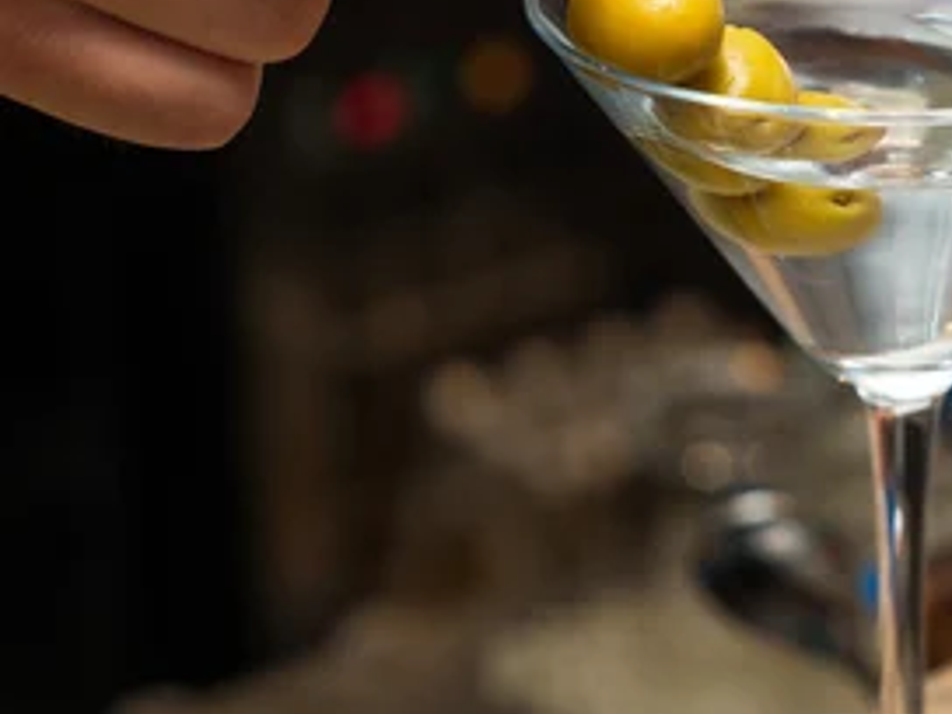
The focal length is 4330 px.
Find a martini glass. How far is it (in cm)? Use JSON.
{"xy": [908, 306], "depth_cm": 63.3}
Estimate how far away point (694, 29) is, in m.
0.615
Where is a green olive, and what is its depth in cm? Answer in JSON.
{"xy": [792, 218], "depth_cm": 61.9}
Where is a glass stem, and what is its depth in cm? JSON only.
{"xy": [904, 680], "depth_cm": 66.5}
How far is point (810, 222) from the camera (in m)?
0.617
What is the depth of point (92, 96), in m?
0.605
